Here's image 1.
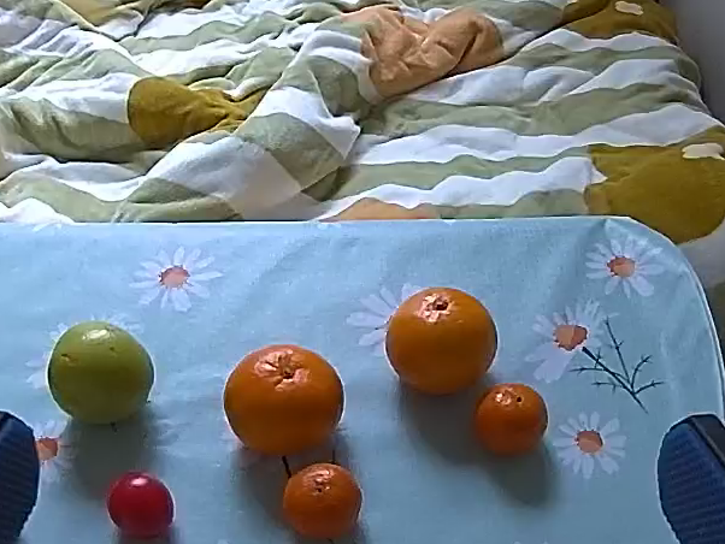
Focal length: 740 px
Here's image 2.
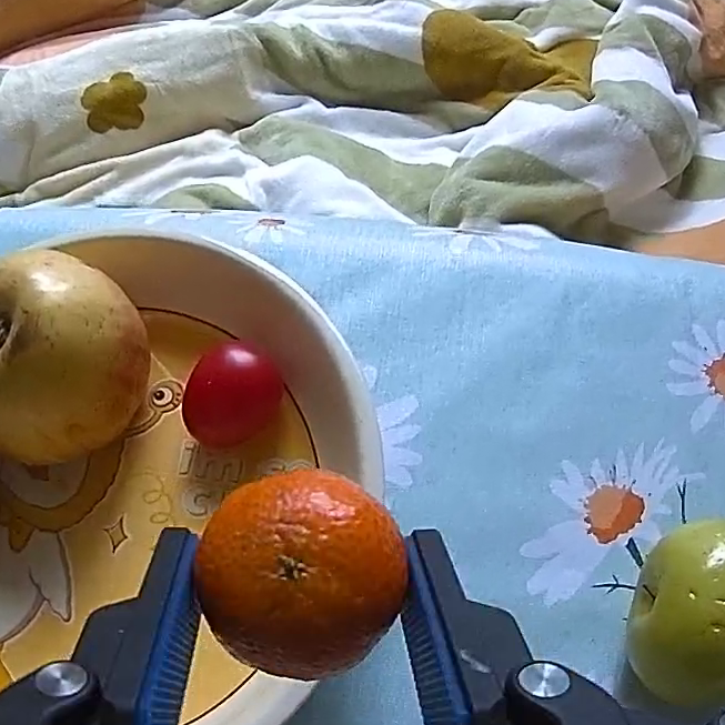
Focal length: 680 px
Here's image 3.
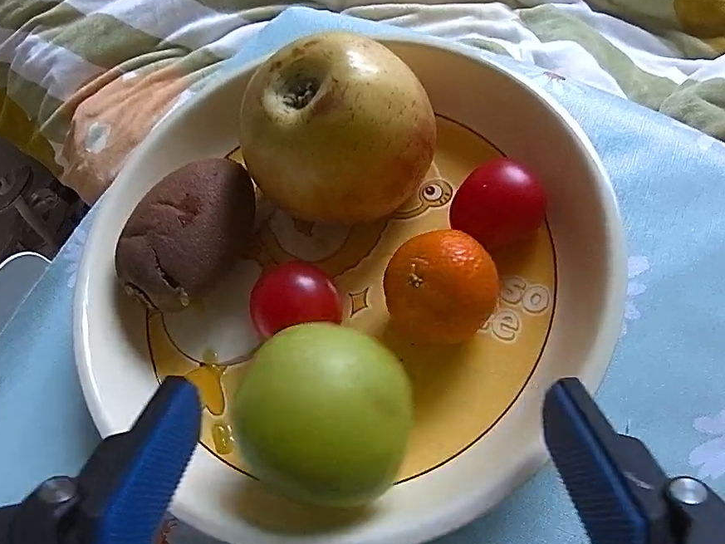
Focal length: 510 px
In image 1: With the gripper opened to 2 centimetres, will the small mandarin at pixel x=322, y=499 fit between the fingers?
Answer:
no
